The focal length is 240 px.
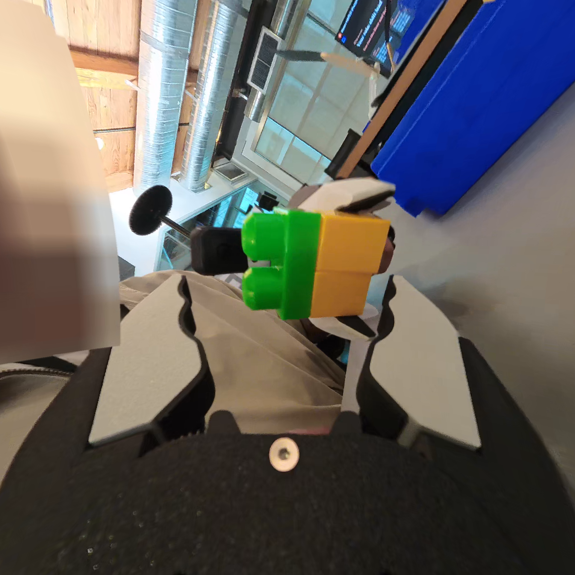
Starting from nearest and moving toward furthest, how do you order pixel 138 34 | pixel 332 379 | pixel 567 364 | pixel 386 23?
pixel 567 364
pixel 332 379
pixel 386 23
pixel 138 34

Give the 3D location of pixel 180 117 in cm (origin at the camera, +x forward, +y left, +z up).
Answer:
(354.7, 157.0, 249.5)

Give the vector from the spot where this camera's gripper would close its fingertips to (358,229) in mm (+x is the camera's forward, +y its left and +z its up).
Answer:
(-9, -40, 23)

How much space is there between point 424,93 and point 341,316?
462 mm

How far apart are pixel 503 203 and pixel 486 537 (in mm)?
276

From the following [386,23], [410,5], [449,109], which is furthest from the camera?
[386,23]

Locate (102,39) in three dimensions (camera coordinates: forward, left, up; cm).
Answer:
(231.3, 177.6, 238.2)

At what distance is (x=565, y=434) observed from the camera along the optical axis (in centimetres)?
10.1

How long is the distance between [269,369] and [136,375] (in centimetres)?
28.9

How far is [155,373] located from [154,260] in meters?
3.692

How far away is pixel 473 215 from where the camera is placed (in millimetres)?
255

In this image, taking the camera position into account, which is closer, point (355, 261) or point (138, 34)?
point (355, 261)

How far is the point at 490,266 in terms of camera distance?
19.2 centimetres

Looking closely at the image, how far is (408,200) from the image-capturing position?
30.8 cm

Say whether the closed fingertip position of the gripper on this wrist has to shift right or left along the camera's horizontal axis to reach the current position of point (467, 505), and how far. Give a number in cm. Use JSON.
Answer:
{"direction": "right", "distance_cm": 3.2}

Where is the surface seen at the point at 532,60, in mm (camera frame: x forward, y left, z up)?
(228, -231, 214)

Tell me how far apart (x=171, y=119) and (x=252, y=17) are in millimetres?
2242

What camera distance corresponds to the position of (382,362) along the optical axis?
0.241 feet

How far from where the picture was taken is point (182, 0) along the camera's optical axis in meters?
2.062

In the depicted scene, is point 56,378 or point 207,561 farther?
point 56,378

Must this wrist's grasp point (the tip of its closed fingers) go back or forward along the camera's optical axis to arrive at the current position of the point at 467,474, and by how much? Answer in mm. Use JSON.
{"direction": "back", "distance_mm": 94}

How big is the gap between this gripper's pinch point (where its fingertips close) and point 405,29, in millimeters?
4004

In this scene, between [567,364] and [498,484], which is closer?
[498,484]

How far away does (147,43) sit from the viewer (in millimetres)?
2200

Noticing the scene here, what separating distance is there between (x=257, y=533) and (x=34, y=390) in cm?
35.0

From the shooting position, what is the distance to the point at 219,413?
60 mm

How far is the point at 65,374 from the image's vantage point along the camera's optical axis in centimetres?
26.9
